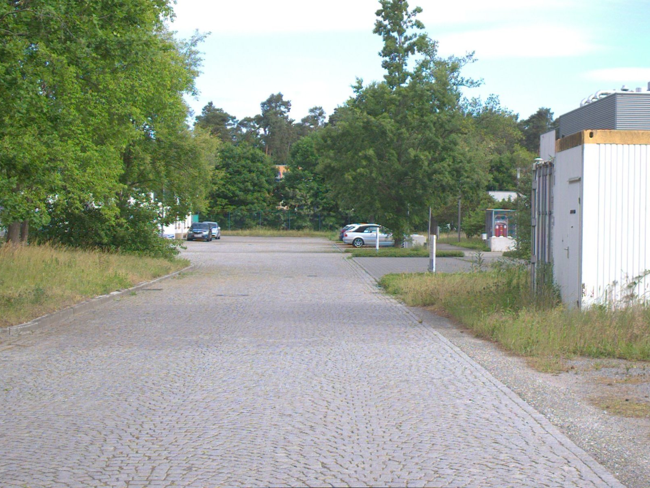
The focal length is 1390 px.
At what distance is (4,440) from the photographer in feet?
32.3

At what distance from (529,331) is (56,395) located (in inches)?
276

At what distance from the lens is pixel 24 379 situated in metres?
13.8

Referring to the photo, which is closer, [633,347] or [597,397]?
[597,397]

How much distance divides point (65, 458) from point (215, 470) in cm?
107

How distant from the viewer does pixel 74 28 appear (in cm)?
1852

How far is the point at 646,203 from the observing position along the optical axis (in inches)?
756

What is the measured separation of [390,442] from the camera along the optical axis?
989cm

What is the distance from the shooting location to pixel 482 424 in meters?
10.7

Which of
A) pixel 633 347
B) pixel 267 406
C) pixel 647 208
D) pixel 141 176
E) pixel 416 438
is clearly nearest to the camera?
pixel 416 438

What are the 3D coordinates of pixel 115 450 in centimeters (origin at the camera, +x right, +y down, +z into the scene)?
(-141, 138, 939)

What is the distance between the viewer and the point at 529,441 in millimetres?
9902

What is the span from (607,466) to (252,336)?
10408mm

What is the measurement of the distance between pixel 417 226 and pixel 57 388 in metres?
61.3

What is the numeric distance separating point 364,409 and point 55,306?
40.1 feet

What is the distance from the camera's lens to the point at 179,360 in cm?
1583

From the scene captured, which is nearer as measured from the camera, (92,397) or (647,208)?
(92,397)

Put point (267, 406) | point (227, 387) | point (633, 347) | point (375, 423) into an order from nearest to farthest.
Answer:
1. point (375, 423)
2. point (267, 406)
3. point (227, 387)
4. point (633, 347)

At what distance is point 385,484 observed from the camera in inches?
325

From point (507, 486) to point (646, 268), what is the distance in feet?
38.3

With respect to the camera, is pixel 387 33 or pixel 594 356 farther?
pixel 387 33

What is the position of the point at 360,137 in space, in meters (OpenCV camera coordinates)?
(1.89, -5.59, 73.80)

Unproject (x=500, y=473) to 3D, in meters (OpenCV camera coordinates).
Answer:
(1.09, 1.41, 8.60)
